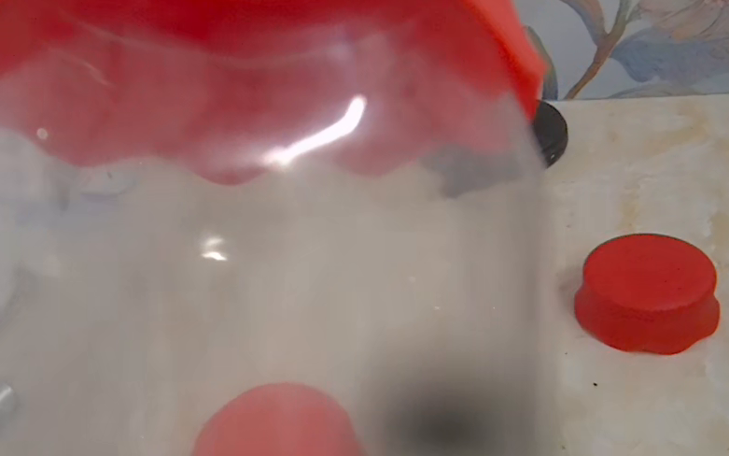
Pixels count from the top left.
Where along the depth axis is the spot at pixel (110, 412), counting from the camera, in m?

0.098 m or so.

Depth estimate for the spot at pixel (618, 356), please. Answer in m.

0.404 m or so.

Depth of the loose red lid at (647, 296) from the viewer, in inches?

Around 15.6 in.

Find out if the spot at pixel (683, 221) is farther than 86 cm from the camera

No

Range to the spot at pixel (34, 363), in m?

That's 0.107 m.

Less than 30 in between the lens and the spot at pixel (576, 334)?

Yes

